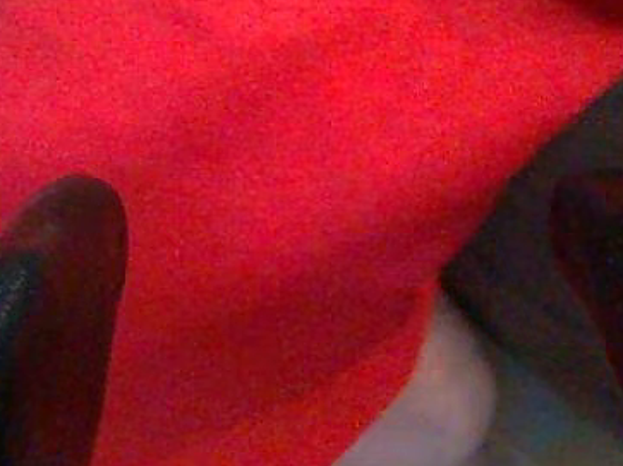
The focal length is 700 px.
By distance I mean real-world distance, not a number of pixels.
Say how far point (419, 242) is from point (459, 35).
I get 3.6 centimetres.
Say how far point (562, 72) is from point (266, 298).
I get 6.3 centimetres.
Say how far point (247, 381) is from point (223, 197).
I get 4.4 centimetres.
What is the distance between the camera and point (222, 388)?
14.4 centimetres.
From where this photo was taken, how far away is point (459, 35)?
That's 11.5 centimetres.
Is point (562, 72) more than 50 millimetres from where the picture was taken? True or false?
true
